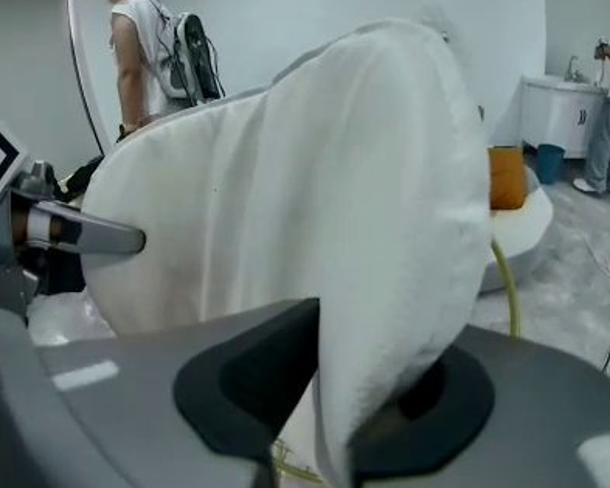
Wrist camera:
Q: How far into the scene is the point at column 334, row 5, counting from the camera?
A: 129.3 centimeters
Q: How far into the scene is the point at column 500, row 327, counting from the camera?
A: 73.0 centimeters
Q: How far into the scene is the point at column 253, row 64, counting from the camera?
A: 185.3 centimeters
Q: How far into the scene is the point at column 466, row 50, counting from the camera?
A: 119.1 centimeters
